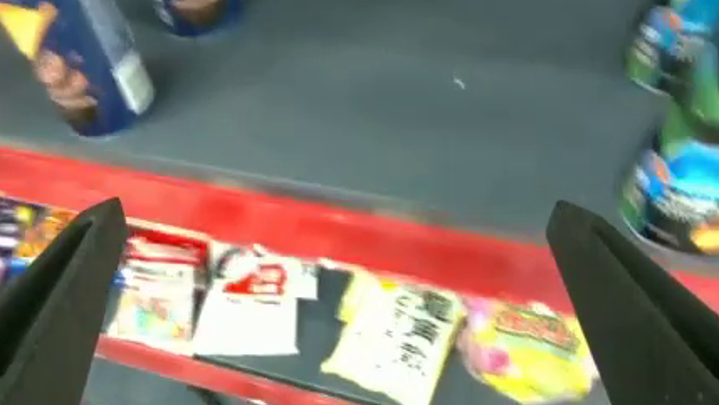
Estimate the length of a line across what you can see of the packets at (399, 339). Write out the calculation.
True span ~ 14.1 cm
Edges: (338, 316), (446, 358)
Span in the image = sqrt((446 - 338)**2 + (358 - 316)**2) = 116 px
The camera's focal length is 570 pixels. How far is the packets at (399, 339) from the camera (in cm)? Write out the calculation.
Depth = focal length * true span / span in the image = 570 * 14.1 / 116 = 69.3 cm
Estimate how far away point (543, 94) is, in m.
0.354
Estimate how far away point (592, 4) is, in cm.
39.9
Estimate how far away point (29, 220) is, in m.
0.873
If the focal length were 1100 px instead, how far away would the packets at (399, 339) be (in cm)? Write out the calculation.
Depth = focal length * true span / span in the image = 1100 * 14.1 / 116 = 133.7 cm
